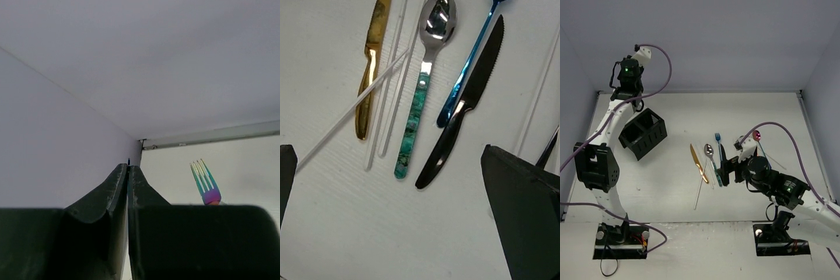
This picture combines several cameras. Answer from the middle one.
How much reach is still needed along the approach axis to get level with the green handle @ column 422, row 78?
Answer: Approximately 0.166 m.
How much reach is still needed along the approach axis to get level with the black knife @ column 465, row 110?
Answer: Approximately 0.134 m.
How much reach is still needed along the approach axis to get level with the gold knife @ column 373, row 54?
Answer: Approximately 0.203 m.
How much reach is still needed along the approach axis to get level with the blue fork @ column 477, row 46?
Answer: Approximately 0.196 m.
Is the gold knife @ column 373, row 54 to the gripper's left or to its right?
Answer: Left.
